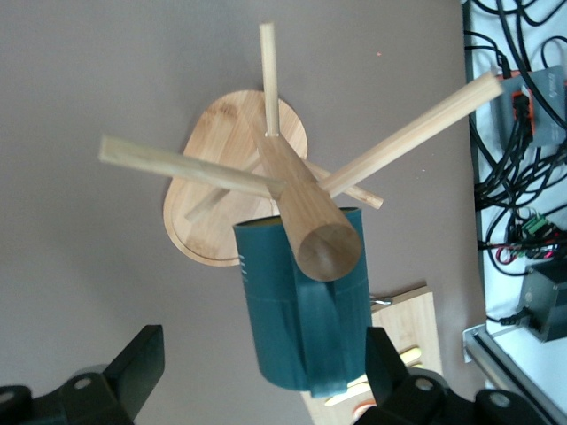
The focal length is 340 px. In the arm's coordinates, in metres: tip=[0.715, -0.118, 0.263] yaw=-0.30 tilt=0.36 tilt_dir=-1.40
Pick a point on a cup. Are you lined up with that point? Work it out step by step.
Cup: at (310, 323)
Going straight down, the gripper lands at: (261, 323)
Error right in the picture ≈ 0.022 m
Error up in the picture ≈ 0.011 m
Picture right, in the arm's axes = (cos(yaw), sin(yaw)) = (cos(-0.30), sin(-0.30)) = (0.955, -0.296)
Picture up, in the arm's axes = (-sin(yaw), cos(yaw)) = (0.296, 0.955)
Move = error right * picture right + error up * picture up = 0.022 * (0.955, -0.296) + 0.011 * (0.296, 0.955) = (0.024, 0.004) m
Goal = tip + move = (0.715, -0.118) + (0.024, 0.004) = (0.739, -0.114) m
Distance to move = sqrt(0.024^2 + 0.004^2) = 0.024 m
Lined up (within 0.02 m)? 0.024 >= 0.02, so no
